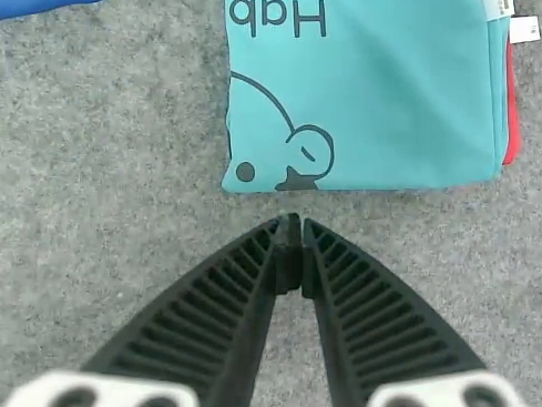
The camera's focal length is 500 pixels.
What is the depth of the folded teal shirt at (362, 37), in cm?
24.9
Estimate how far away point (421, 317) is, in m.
0.093
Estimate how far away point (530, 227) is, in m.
0.314
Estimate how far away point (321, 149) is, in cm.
25.6
